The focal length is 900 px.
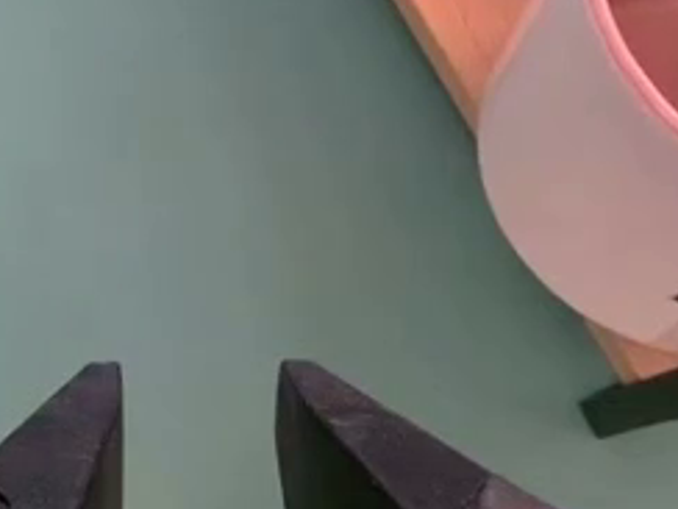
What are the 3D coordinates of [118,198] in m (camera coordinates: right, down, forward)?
(-0.074, -0.019, 0.297)

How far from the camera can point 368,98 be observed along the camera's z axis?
31.2 cm

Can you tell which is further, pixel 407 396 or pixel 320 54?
pixel 320 54

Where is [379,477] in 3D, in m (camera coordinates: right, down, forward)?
(0.003, 0.019, 0.079)

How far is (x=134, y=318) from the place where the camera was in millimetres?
286

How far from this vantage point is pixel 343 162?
1.000 feet

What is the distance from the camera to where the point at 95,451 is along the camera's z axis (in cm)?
7.7

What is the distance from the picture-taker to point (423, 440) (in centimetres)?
8.8

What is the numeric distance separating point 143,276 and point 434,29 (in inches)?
4.57

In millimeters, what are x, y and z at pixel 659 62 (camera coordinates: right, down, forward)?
(77, -48, 247)

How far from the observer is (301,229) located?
29.7 cm

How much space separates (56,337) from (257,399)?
0.067 m

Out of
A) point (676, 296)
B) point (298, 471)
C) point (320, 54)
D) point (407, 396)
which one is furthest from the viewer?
point (320, 54)

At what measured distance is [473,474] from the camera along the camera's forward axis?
8.2 centimetres

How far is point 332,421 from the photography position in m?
0.090

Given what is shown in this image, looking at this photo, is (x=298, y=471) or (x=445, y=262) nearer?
(x=298, y=471)

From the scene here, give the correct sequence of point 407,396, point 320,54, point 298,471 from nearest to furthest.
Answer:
point 298,471, point 407,396, point 320,54

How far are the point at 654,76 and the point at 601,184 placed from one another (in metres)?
0.079

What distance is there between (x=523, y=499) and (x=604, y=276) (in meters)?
0.133

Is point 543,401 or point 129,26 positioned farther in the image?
point 129,26

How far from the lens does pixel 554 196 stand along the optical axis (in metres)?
0.198

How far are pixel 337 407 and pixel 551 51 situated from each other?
0.108 metres

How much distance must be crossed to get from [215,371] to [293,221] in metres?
0.055
